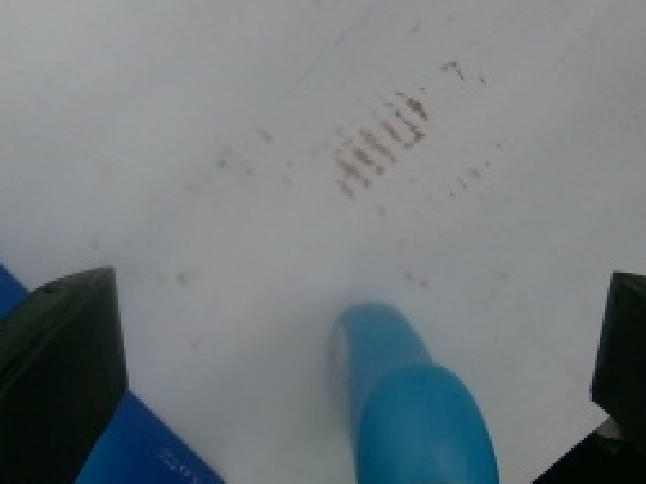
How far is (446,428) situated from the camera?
0.198 metres

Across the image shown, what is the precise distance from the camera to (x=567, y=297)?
1.203 feet

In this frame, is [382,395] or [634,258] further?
[634,258]

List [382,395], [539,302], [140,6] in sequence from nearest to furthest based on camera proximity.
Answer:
[382,395]
[140,6]
[539,302]

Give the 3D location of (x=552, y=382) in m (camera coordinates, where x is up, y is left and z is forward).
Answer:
(-0.093, -0.151, 0.371)

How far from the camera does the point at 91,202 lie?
0.342 meters

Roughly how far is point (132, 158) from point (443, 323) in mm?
222

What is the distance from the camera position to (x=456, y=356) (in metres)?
0.365

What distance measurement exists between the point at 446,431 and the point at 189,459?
20.7 centimetres

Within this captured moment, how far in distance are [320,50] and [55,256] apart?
0.682 feet

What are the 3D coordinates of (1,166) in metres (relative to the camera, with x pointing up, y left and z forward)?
(0.047, 0.199, 0.337)

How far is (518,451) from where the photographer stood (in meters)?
0.374

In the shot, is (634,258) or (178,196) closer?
(178,196)

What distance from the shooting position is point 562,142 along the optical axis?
0.358 metres

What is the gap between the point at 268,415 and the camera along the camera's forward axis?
14.14 inches

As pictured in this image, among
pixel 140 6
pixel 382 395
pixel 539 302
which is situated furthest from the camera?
pixel 539 302

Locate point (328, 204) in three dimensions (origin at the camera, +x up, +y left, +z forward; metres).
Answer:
(0.023, -0.003, 0.351)

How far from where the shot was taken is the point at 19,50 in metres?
0.333

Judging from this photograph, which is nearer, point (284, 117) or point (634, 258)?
point (284, 117)

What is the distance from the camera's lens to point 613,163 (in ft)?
1.186

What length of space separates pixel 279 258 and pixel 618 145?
0.742ft

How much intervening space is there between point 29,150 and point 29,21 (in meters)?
0.077
